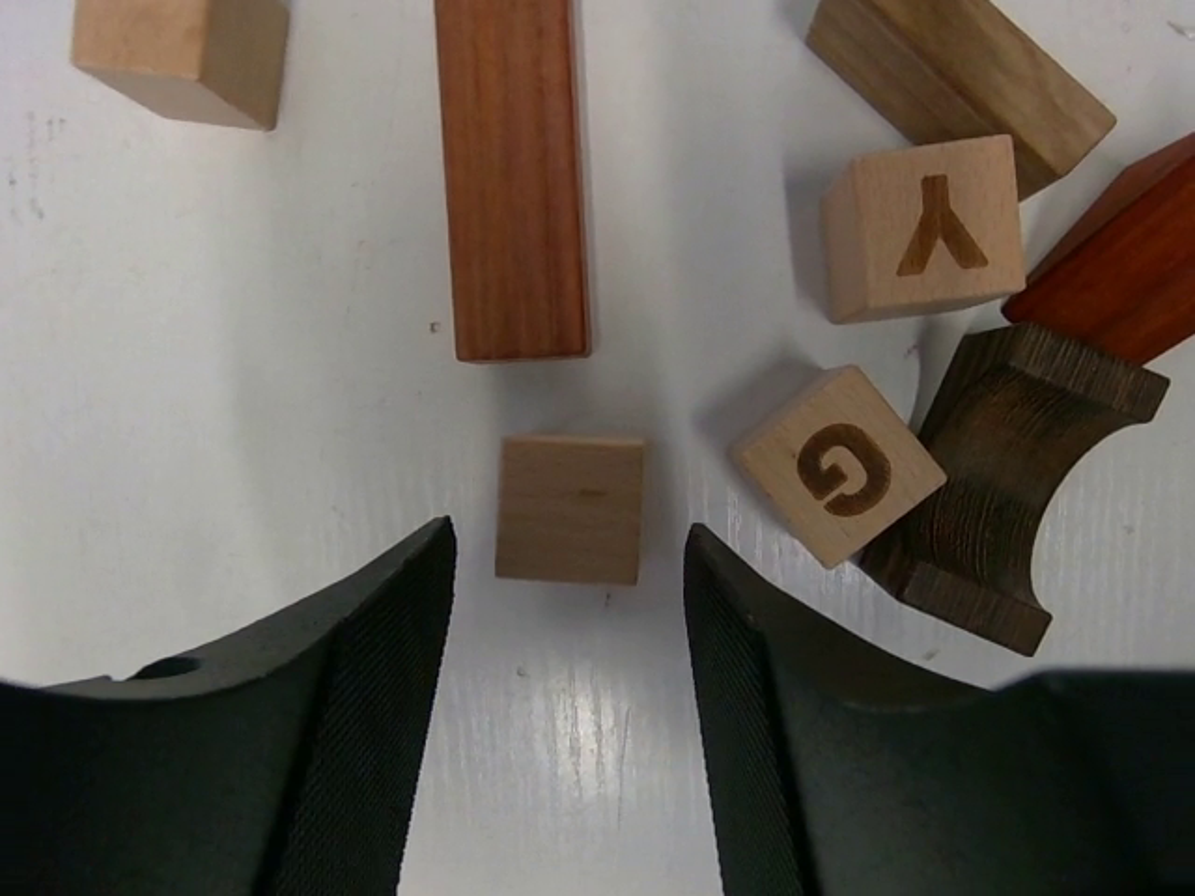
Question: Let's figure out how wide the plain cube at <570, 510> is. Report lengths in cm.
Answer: 3 cm

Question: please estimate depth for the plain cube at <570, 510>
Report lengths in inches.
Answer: 6 in

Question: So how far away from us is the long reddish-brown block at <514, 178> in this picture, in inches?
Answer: 6 in

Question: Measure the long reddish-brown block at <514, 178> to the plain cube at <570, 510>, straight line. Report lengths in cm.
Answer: 7 cm

